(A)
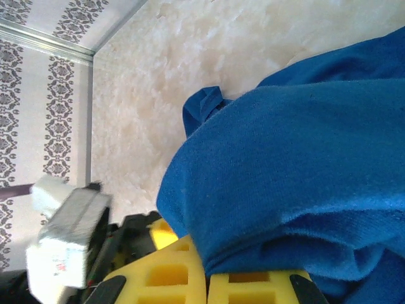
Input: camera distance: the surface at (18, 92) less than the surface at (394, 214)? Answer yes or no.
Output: No
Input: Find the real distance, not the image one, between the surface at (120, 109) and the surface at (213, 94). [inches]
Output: Around 12.5 inches
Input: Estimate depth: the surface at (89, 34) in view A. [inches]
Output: Around 28.0 inches
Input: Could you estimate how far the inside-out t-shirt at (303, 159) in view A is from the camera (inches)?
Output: Around 2.6 inches
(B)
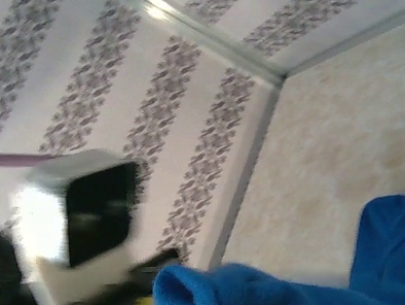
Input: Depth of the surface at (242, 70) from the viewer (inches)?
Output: Around 34.6 inches
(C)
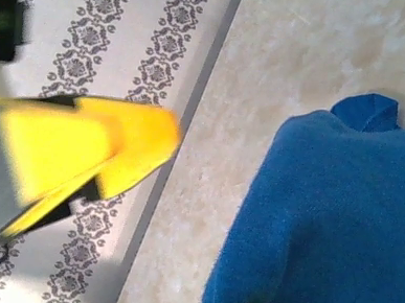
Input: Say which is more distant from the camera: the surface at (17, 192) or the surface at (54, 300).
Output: The surface at (54, 300)
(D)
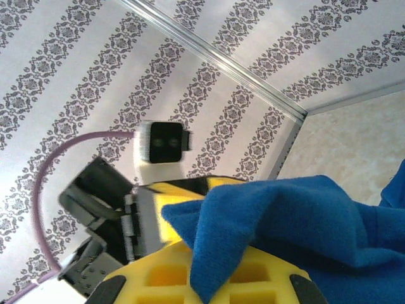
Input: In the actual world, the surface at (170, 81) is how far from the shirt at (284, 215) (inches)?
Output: Around 29.0 inches
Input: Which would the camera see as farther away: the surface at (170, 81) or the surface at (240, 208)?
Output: The surface at (170, 81)
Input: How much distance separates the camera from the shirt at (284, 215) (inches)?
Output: Around 3.5 inches
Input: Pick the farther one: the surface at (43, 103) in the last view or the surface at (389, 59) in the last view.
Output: The surface at (43, 103) in the last view
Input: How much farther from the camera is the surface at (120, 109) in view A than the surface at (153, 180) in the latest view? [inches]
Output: 13.4 inches
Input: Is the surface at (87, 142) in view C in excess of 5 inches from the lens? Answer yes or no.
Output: Yes
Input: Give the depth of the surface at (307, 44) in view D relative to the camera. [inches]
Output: Around 22.7 inches
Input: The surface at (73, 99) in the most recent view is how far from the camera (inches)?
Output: Around 27.7 inches
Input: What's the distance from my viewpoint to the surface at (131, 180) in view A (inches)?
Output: Around 21.0 inches
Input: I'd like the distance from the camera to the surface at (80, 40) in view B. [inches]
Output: Around 30.2 inches
